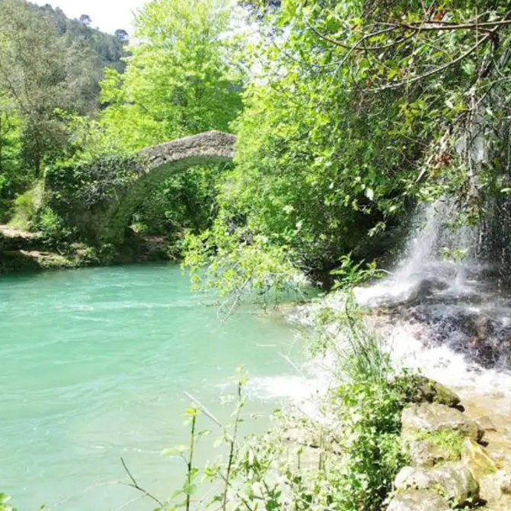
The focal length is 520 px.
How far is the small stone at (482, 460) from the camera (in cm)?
336.9
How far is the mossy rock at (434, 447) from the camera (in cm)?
333.6
